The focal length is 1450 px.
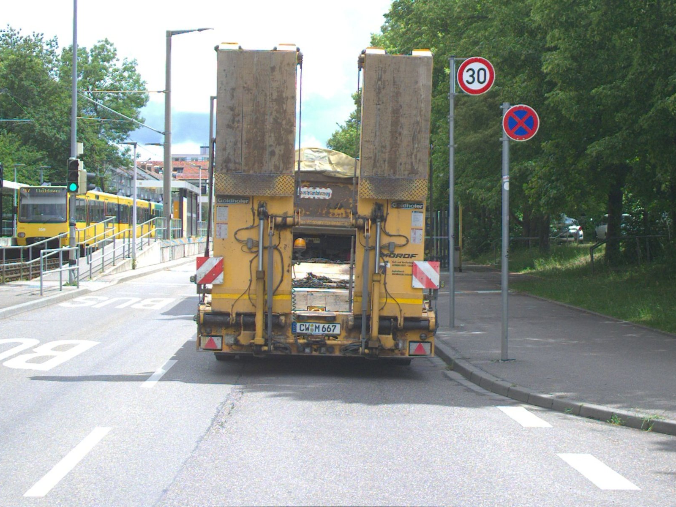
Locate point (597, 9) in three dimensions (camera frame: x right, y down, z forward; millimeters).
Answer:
(3172, -2967, 17698)

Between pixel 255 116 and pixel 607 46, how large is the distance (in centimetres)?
710

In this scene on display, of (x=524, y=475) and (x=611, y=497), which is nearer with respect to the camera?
(x=611, y=497)

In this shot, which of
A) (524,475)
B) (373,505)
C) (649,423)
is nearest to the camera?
(373,505)

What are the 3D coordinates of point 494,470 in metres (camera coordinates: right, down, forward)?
(1.07, 1.46, 9.87)

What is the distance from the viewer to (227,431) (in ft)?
37.5

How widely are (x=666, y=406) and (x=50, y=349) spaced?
8.38m

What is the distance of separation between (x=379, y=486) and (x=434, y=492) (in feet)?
1.24

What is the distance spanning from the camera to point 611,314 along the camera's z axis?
1022 inches

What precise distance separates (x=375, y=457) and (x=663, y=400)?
4111mm

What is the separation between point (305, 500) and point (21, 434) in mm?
3202

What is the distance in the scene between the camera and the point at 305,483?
29.6ft

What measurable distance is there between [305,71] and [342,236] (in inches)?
450

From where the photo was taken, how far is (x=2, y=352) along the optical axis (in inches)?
685

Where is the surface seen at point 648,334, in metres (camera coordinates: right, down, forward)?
(4.59, 1.19, 21.43)

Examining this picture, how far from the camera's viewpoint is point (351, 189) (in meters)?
25.5

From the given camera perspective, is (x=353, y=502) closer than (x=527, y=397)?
Yes

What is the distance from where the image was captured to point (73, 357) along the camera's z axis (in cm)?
1722

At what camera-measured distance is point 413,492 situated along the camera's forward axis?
8872mm

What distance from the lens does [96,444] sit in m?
10.5

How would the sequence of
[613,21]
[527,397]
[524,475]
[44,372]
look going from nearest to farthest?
1. [524,475]
2. [527,397]
3. [44,372]
4. [613,21]

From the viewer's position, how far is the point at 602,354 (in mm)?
18209

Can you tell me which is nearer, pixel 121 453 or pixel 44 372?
pixel 121 453
